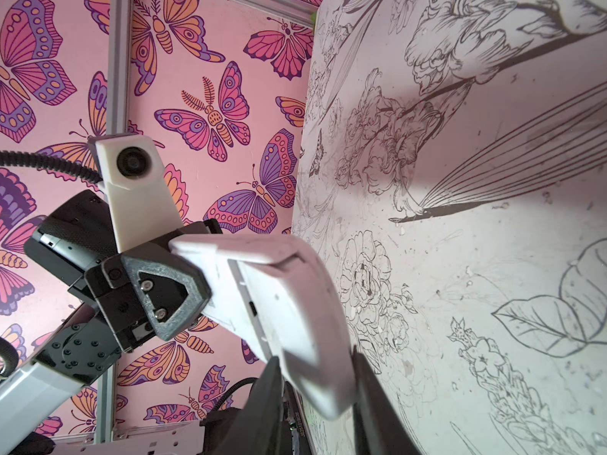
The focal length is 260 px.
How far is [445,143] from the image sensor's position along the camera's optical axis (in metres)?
0.184

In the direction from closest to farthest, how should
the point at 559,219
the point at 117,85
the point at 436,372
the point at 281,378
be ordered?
the point at 281,378
the point at 559,219
the point at 436,372
the point at 117,85

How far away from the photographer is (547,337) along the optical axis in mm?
118

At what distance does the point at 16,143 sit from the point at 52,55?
0.582 feet

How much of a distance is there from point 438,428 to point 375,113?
271mm

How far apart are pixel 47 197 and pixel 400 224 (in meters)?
0.705

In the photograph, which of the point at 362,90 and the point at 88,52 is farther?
the point at 88,52

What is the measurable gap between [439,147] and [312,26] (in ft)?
1.948

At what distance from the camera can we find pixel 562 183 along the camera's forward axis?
0.115 m

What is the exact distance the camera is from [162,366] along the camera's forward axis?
67.7cm

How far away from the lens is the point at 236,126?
2.046 feet

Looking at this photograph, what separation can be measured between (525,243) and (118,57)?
70.3cm

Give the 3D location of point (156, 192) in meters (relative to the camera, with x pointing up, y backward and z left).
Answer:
(0.026, -0.207, 0.114)

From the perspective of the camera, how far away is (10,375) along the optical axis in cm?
26.7

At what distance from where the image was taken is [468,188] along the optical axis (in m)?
0.164

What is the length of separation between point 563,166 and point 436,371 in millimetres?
140

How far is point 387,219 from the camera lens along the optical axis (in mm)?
249

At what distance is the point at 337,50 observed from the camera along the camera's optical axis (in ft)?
1.372

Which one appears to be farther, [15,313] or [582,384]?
[15,313]

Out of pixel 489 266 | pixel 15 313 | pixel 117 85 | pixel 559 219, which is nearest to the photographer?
pixel 559 219

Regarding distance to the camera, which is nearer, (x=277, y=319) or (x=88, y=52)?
(x=277, y=319)

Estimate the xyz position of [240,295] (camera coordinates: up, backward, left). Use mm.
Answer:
(-26, -108, 26)

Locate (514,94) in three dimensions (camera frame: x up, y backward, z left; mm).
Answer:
(70, -139, -120)
